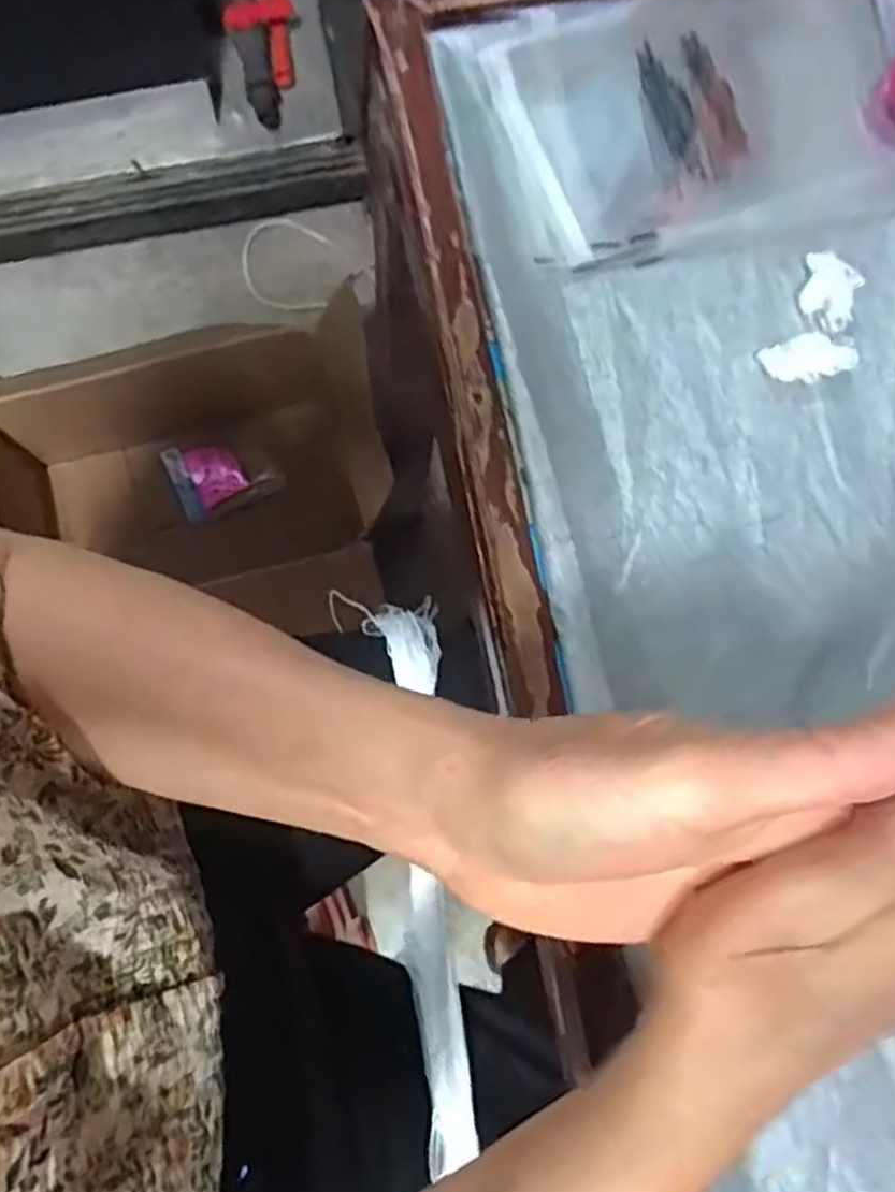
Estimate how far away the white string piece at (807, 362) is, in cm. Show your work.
Edge pixels: (764, 374), (853, 345)
Actual span ≈ 4.3 cm
Span in the image = sqrt((853 - 764)^2 + (374 - 345)^2) = 94 px
Focal length ≈ 820 px
Depth = focal length * actual span / span in the image = 820 * 4.3 / 94 = 37.5 cm
